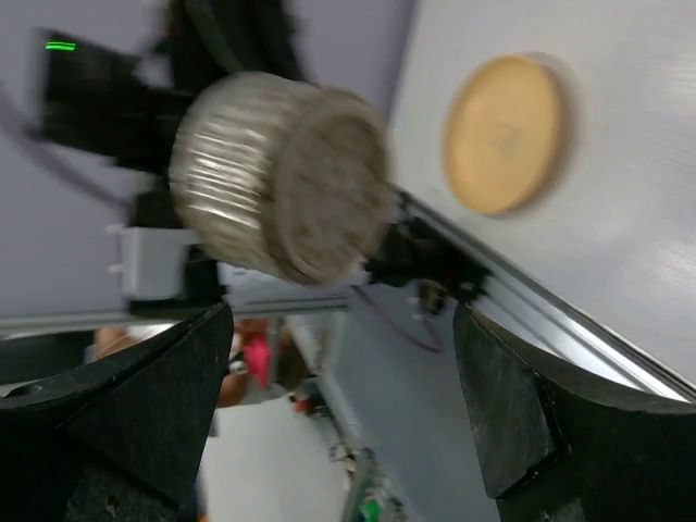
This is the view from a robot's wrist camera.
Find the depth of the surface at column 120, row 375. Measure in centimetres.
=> 8.4 centimetres.
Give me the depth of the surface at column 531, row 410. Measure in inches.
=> 3.2 inches.
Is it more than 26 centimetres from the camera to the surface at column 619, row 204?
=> Yes.
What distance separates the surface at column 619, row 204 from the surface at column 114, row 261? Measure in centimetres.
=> 77.6 centimetres.
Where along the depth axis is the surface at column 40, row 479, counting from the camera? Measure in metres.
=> 0.062 metres.
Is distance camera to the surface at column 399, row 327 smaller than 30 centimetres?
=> No.
